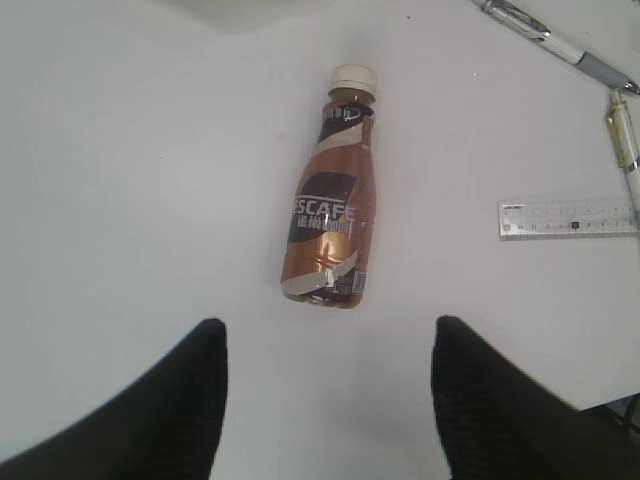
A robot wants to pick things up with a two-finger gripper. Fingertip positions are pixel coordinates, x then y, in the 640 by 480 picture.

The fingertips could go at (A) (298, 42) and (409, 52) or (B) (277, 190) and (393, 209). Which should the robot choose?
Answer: B

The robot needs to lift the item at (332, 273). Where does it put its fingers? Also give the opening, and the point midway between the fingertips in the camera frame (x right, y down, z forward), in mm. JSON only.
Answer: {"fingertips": [[284, 176], [391, 194]], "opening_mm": 76, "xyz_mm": [12, -27, 344]}

